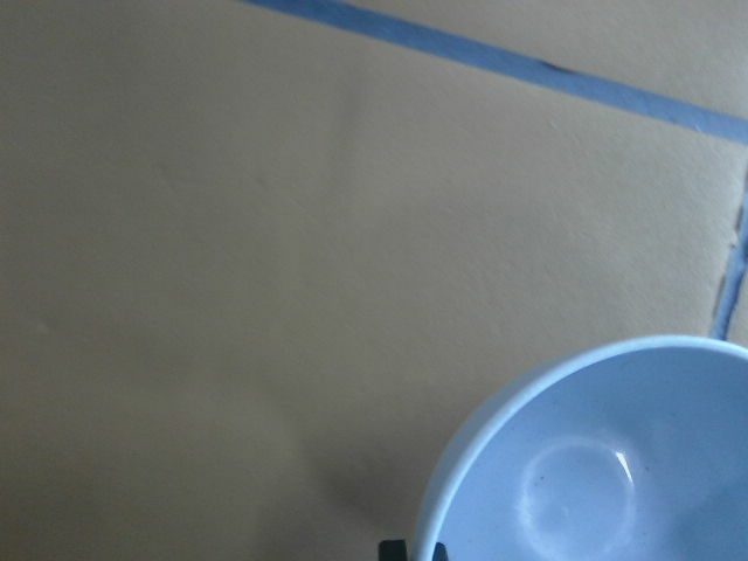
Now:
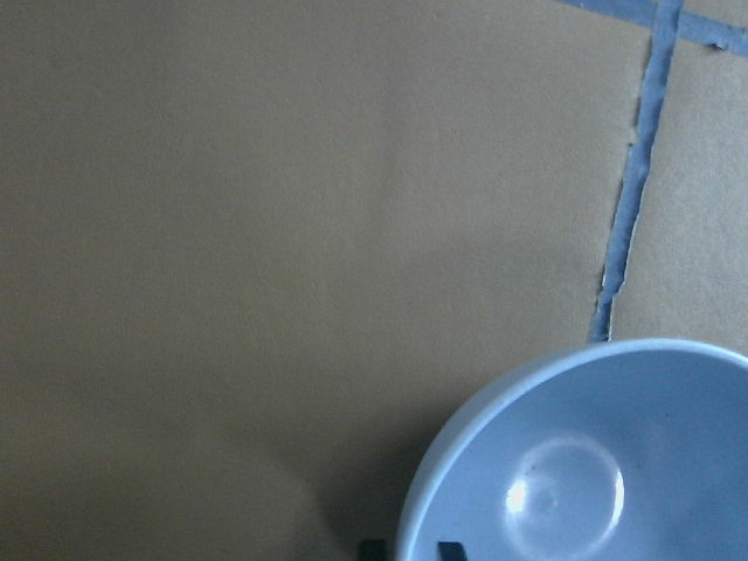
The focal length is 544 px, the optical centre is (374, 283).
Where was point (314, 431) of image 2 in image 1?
hidden
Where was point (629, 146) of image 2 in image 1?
out of view
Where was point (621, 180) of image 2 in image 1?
out of view
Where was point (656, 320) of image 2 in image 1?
out of view
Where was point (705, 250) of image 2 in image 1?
out of view
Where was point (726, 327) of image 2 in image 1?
out of view
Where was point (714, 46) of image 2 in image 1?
out of view
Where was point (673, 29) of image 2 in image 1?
out of view
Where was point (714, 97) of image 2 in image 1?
out of view
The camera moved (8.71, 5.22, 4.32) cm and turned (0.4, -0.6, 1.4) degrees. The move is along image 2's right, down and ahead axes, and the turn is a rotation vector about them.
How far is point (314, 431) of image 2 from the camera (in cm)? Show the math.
Match in image 1: hidden, so can't triangulate
Depth by eye ≈ 19.2 cm
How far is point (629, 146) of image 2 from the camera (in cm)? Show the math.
Match in image 1: out of view, so can't triangulate
Depth by eye ≈ 20.2 cm
